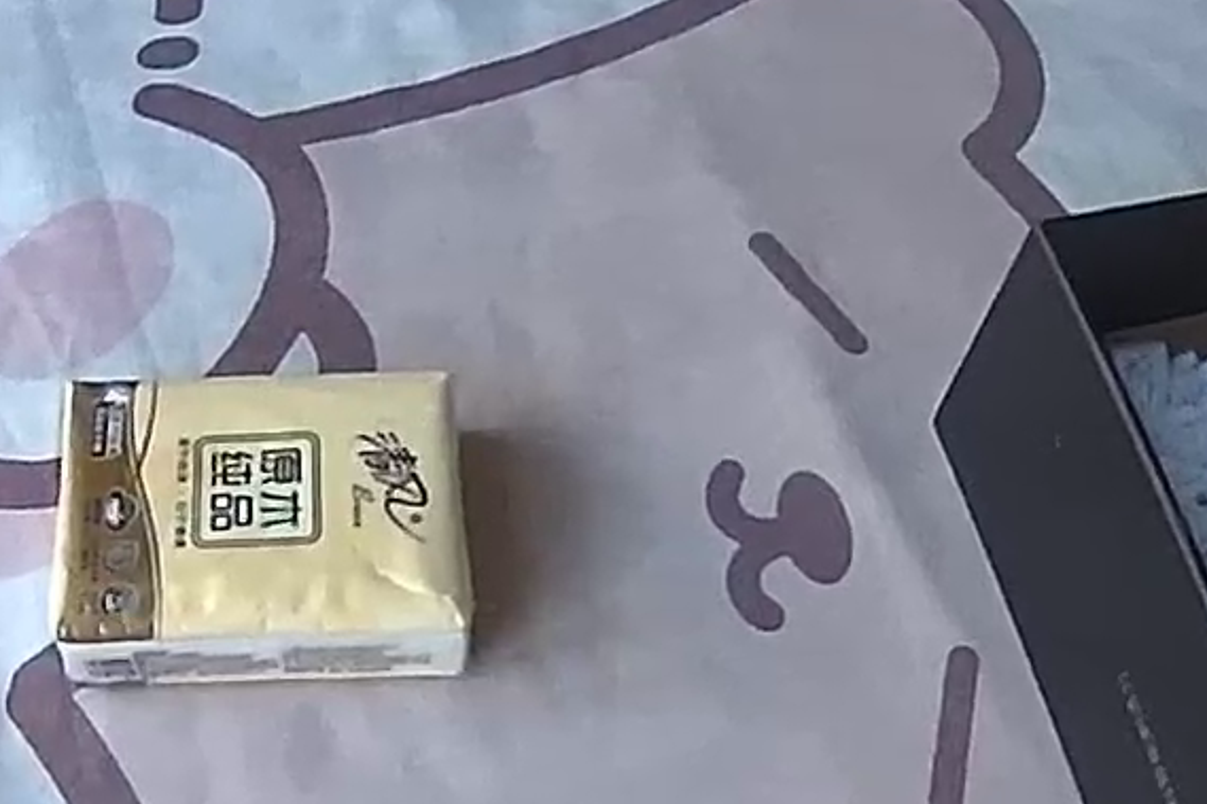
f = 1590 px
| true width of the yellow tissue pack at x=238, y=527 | 7.3 cm. |
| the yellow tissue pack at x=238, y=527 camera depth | 27.8 cm. |
